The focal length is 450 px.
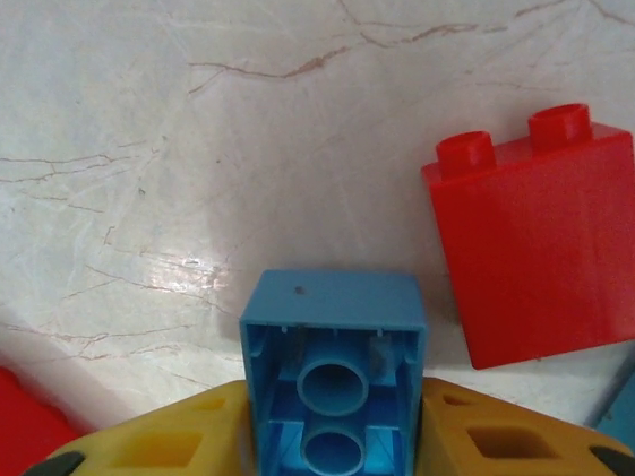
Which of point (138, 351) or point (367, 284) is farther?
point (138, 351)

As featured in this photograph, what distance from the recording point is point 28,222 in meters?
0.100

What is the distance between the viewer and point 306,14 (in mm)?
78

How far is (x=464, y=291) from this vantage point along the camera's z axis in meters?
0.078

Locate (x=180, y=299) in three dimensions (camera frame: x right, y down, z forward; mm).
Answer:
(-32, 14, 103)

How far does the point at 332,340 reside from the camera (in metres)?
0.082

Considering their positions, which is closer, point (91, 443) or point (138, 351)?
point (91, 443)

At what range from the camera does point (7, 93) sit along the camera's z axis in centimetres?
8.9

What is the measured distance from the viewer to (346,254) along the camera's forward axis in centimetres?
9.5

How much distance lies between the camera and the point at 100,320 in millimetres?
108

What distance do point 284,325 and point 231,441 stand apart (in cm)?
2.0

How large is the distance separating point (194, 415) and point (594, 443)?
0.202ft

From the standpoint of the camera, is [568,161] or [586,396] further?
[586,396]

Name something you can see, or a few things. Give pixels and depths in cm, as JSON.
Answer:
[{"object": "tall red lego", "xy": [541, 248], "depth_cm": 7.4}, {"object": "table", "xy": [196, 100], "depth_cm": 8.6}]

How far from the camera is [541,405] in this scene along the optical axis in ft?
0.341

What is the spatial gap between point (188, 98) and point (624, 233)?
81 millimetres

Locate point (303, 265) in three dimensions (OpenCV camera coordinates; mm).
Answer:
(-3, 6, 97)

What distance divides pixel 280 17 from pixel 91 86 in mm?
40
